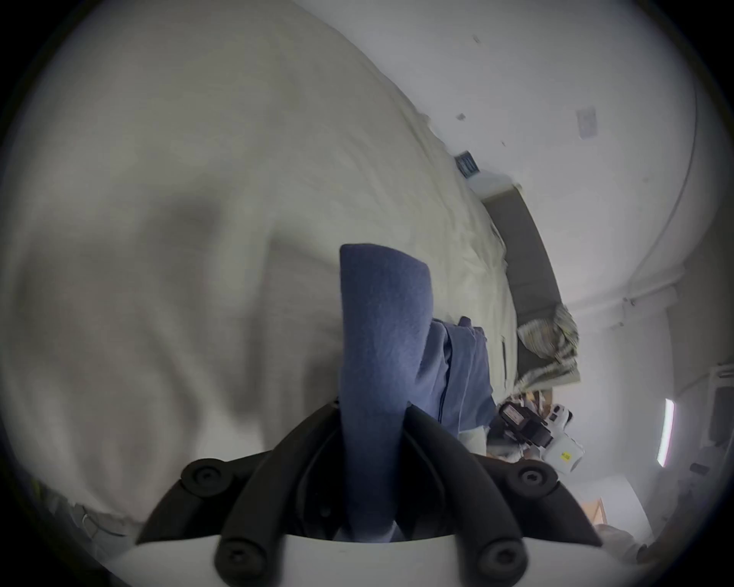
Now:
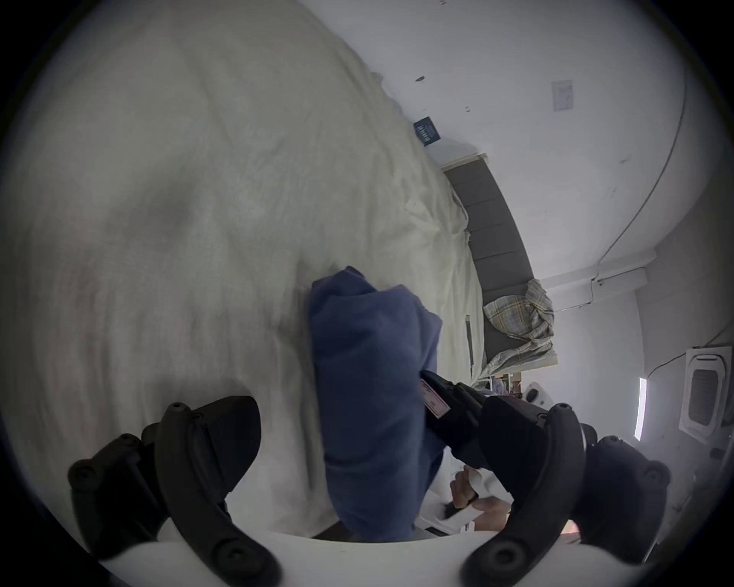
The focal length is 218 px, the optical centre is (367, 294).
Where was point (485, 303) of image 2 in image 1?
[519, 325]
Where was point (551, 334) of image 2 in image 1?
[575, 354]
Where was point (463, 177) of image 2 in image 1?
[500, 208]
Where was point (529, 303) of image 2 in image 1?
[556, 326]
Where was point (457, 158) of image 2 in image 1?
[494, 189]
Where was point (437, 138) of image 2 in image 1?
[476, 170]
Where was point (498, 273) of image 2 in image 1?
[531, 298]
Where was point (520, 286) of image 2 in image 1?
[549, 311]
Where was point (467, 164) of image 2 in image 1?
[503, 194]
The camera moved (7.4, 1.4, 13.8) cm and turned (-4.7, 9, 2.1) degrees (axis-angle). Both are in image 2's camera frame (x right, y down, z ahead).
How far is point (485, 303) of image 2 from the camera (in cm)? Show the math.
Same point in image 1: (519, 325)
Lens distortion: too large to triangulate
Depth by eye ≈ 85.4 cm
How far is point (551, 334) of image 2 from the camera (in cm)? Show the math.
Same point in image 1: (575, 354)
Lens distortion: too large to triangulate
Depth by eye ≈ 65.4 cm
